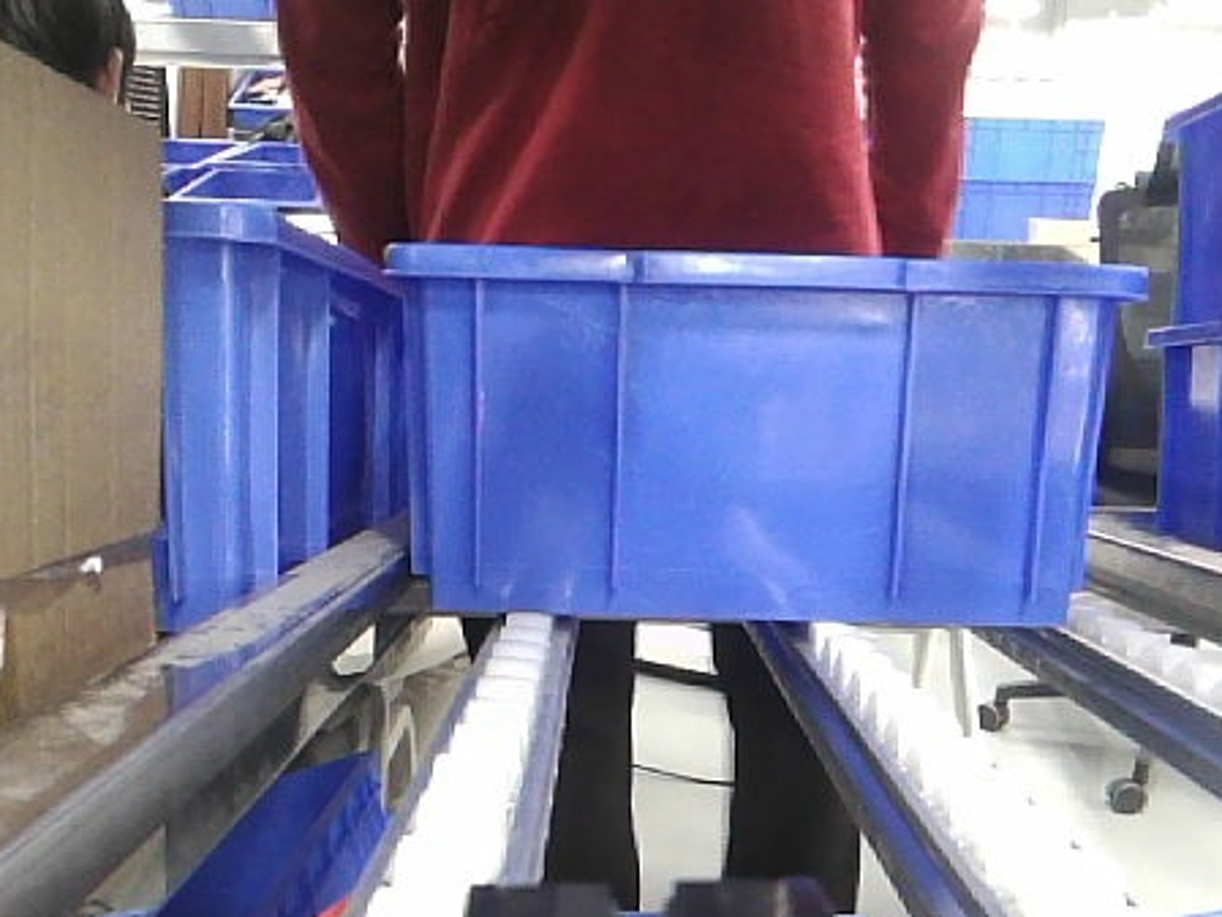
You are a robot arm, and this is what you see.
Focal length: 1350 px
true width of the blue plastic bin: 17.2 cm
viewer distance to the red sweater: 87.5 cm
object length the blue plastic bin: 33.1 cm
